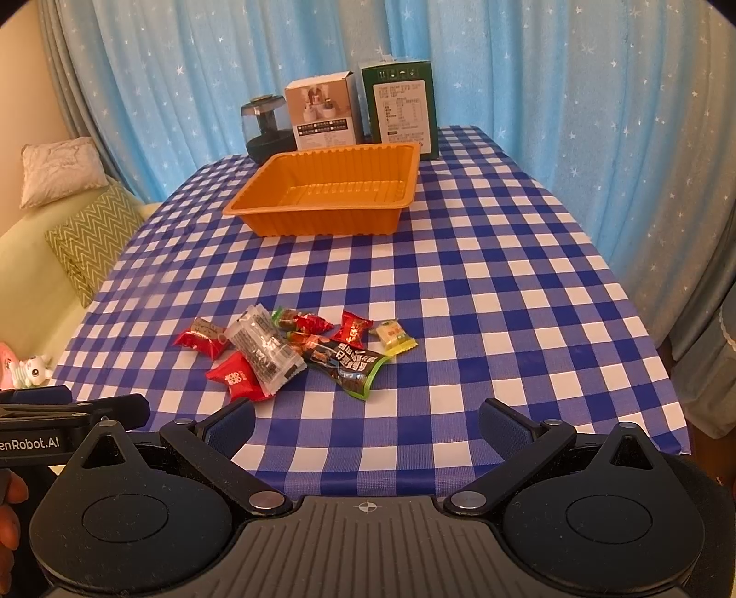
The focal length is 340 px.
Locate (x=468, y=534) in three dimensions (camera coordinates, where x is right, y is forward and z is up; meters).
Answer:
(0.017, 0.047, -0.036)

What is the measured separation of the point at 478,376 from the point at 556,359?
0.263 feet

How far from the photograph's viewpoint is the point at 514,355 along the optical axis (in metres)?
0.299

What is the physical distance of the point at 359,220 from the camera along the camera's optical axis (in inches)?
17.10

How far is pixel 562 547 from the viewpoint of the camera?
0.130 ft

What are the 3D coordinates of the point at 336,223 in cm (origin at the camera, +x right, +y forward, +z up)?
(-4.2, 44.8, 12.6)

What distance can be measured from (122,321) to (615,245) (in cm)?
133.0

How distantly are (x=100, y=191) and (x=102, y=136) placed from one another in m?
0.302

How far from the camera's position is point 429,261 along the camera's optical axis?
410 mm

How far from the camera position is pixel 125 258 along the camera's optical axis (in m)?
0.548

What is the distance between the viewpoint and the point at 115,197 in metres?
1.101

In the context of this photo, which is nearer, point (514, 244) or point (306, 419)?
point (306, 419)

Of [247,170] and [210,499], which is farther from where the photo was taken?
[247,170]

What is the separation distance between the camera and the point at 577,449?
0.236 feet

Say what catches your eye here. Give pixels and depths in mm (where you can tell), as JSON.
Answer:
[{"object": "empty orange tray", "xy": [322, 226], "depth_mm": 459}, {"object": "clear packet", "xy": [267, 347]}]

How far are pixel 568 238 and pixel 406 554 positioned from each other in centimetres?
47.1

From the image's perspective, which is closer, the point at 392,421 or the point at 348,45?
the point at 392,421

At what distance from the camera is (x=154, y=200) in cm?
131.6
